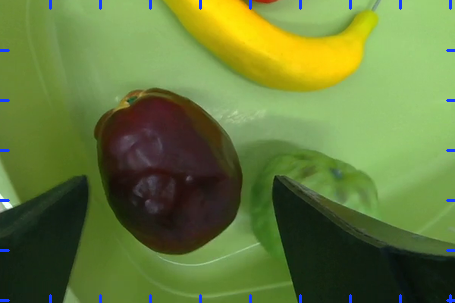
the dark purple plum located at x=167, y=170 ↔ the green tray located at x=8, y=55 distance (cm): 9.4
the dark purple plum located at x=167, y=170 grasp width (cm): 8.1
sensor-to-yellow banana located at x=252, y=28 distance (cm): 18.5
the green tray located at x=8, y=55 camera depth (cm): 15.7
